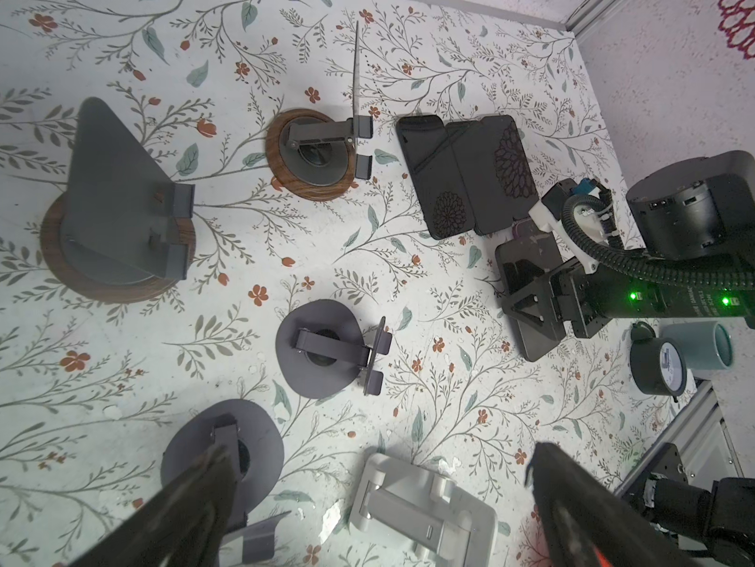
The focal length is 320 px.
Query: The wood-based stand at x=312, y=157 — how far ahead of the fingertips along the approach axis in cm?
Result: About 27.4 centimetres.
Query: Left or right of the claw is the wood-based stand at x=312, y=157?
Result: Left.
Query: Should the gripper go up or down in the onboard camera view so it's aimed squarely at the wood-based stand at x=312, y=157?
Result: Up.
